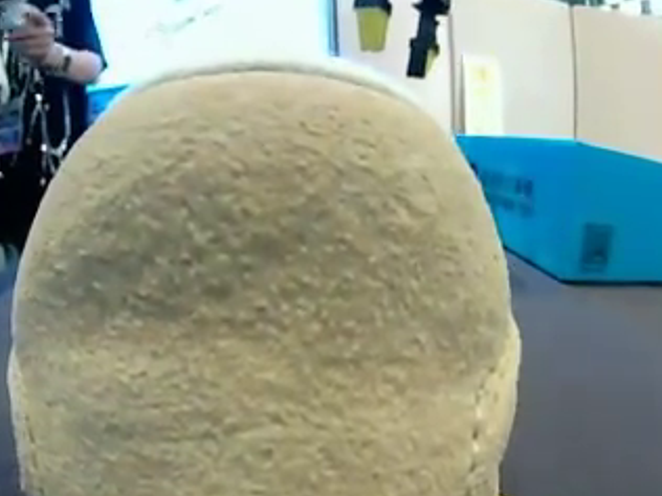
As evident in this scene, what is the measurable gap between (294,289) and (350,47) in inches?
79.73

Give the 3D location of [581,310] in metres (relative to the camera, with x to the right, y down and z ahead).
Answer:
(0.215, 0.044, 0.332)

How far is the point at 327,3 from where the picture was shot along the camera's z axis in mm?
1715

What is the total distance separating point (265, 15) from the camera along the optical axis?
1.676 meters

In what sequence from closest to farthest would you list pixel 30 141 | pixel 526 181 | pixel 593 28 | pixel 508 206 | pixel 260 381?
pixel 260 381 < pixel 526 181 < pixel 508 206 < pixel 30 141 < pixel 593 28

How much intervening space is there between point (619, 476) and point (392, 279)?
17.3 cm

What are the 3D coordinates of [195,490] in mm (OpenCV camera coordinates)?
(-16, 29, 45)

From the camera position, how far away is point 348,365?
51 mm

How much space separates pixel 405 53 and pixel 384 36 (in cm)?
182.5

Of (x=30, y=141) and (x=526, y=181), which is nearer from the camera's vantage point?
(x=526, y=181)

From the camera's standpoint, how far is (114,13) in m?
1.551

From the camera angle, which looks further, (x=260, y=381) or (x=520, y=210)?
(x=520, y=210)

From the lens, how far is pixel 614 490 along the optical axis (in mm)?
134

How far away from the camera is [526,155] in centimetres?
46.7

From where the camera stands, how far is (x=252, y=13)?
5.462ft

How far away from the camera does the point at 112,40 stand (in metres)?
1.583

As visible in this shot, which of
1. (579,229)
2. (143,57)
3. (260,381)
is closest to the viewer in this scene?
(260,381)

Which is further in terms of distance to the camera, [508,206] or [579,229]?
[508,206]

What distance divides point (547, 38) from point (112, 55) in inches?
88.79

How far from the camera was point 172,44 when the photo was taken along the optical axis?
1.639 meters

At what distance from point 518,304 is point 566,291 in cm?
7.5

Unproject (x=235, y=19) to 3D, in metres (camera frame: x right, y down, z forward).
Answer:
(-0.367, -0.981, 1.659)

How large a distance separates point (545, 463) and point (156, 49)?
1930 millimetres
